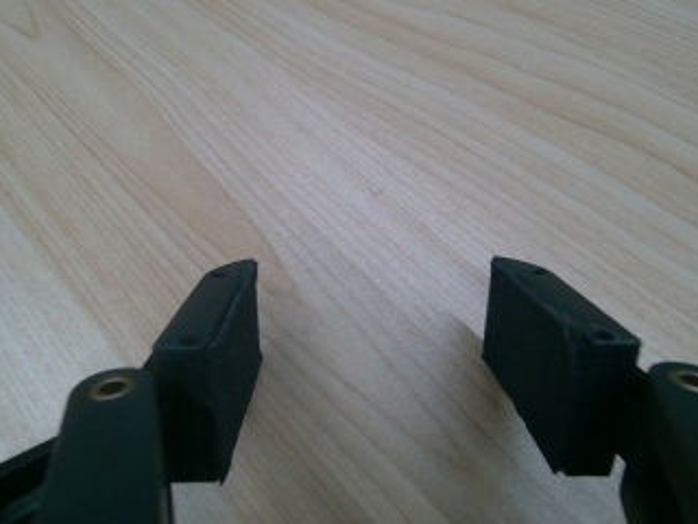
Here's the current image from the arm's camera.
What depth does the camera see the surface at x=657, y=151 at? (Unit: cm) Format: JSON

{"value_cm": 14.5}

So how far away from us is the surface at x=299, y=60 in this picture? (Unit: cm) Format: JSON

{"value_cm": 16.2}

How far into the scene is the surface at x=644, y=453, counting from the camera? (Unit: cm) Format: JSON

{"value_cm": 6.4}

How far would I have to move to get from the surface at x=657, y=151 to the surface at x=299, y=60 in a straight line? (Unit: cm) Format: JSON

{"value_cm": 11.7}

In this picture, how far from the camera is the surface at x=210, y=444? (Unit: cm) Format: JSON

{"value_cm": 6.7}

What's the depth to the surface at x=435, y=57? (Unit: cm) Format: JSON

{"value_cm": 16.4}

